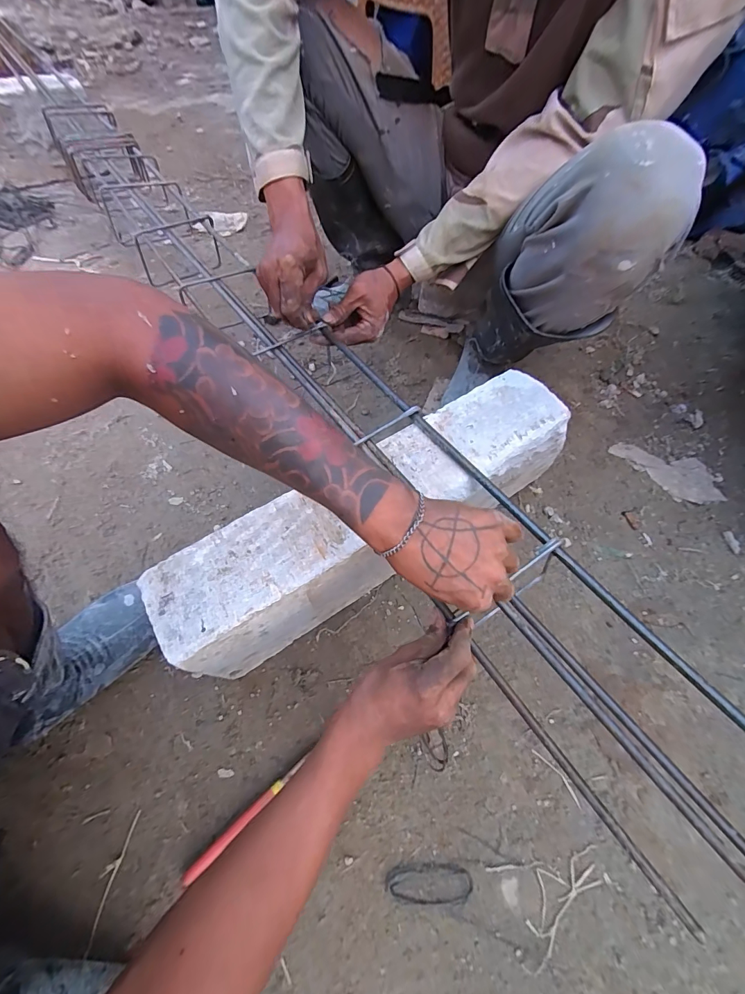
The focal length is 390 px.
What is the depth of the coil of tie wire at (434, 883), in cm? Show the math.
Edges: (385, 885), (473, 882)
Physical size: about 9.1 cm
Apparent size = sqrt((473 - 385)^2 + (885 - 882)^2) = 88 px
Depth = focal length * physical size / apparent size = 390 * 9.1 / 88 = 40.3 cm
